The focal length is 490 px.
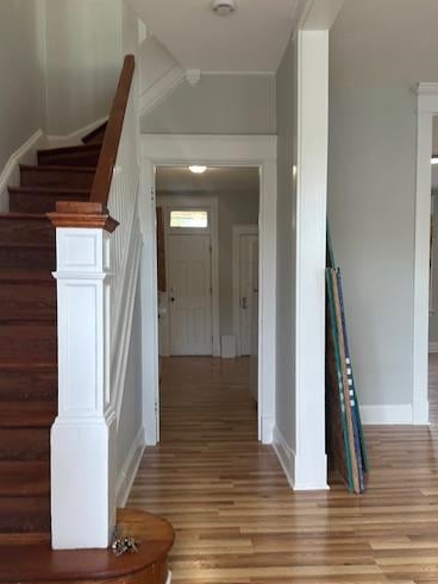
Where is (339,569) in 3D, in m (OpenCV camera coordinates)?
(0.48, 1.10, 1.88)

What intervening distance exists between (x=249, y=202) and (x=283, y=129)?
4531mm

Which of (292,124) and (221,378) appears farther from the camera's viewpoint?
(221,378)

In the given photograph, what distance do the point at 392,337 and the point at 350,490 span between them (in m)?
1.54

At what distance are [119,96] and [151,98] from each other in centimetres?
84

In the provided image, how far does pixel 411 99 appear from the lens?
3.81 meters

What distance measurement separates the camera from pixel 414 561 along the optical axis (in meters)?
1.94

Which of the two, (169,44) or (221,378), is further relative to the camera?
(221,378)

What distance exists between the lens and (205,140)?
3491 mm

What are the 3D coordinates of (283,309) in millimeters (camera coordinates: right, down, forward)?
(415, 117, 3125)

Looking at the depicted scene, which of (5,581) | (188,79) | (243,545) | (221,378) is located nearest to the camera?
(5,581)

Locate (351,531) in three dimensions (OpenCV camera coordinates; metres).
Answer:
(0.61, 1.10, 2.19)

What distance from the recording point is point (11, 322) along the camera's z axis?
2.43 m

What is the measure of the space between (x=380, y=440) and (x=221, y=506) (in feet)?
4.94

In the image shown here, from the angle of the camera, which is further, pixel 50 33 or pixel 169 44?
pixel 50 33

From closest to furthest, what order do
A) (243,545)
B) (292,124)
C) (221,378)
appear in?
(243,545)
(292,124)
(221,378)

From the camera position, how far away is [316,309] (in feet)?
8.79

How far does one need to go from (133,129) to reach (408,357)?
2.64 m

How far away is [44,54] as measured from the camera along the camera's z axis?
4.09 metres

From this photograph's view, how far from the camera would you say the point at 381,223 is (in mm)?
3830

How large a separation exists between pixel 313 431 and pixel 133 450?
1.11 metres

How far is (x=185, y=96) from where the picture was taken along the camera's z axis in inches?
137

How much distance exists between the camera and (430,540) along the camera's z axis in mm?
2110
